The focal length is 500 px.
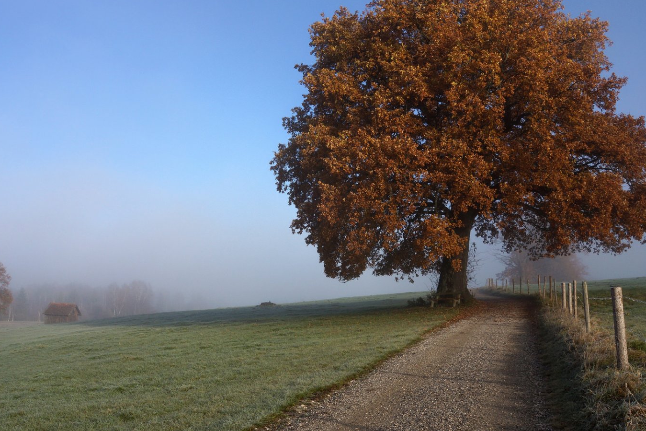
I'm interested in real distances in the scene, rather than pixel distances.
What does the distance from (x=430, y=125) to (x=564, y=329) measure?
12462 millimetres

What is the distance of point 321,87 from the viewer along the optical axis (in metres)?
23.2

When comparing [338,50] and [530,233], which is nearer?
[338,50]

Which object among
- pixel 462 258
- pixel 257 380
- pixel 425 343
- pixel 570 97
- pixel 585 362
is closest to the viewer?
pixel 585 362

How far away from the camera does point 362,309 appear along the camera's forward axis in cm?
3177

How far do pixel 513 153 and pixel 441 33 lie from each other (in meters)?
6.13

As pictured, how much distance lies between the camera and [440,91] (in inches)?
915

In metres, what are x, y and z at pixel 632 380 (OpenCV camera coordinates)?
(4.77, 2.55, 7.77)

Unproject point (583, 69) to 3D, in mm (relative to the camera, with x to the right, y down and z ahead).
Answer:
(12370, -6951, 23987)

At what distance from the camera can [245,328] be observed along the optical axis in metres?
24.9

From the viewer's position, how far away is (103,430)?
28.8 feet

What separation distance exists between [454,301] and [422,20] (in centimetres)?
1433

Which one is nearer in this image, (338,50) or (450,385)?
(450,385)

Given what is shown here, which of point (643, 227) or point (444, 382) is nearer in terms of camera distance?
point (444, 382)

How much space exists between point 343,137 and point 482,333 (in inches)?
381

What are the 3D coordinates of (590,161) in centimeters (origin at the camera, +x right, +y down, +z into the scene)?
(1430, -287, 2697)

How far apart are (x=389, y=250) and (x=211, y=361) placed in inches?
387

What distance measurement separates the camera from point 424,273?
95.9ft

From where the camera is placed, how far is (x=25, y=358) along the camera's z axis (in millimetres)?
20659

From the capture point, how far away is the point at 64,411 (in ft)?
34.9

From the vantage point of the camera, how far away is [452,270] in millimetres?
28128

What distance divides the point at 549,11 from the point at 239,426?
86.8 feet

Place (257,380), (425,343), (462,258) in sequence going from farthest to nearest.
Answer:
1. (462,258)
2. (425,343)
3. (257,380)
